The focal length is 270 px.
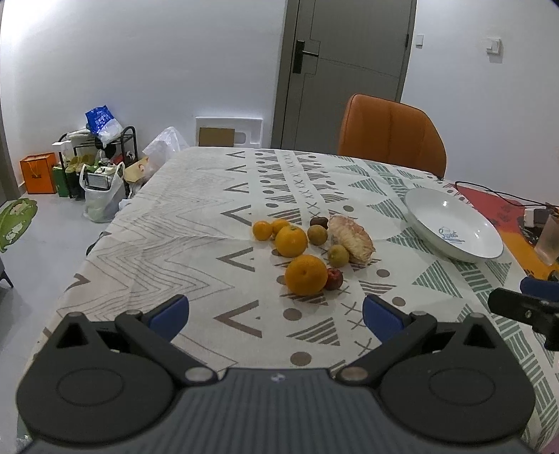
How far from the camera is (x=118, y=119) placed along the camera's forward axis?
1.552 metres

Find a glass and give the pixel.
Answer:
[550,242]

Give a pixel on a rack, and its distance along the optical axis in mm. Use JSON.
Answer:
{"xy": [131, 140], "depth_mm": 1633}

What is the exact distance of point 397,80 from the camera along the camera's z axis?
61.15 inches

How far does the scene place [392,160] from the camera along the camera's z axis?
3.000ft

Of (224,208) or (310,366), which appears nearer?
(310,366)

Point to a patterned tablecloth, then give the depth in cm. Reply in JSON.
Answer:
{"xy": [194, 224], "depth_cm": 34.1}

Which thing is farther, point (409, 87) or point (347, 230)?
point (409, 87)

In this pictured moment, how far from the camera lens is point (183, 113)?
1610 millimetres

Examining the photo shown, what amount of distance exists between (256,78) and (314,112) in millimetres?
452

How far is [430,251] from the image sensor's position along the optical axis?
1.170 ft

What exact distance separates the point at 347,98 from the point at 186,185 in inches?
62.15

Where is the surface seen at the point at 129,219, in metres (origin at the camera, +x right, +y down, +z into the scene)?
(-0.213, -0.011, 0.336)

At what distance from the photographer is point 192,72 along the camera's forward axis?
145.7 cm

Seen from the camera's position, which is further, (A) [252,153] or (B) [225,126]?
(B) [225,126]

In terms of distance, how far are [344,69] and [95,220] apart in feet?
6.373

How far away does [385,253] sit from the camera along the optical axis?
0.341 meters

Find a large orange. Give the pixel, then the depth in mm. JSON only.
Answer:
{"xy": [305, 275], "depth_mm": 253}

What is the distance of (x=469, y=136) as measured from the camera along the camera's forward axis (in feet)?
3.325

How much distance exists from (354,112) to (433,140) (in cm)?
35.4

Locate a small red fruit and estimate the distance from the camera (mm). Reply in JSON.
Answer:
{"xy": [335, 278], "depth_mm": 273}

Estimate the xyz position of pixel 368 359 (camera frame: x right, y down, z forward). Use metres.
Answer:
(0.025, 0.037, 0.065)
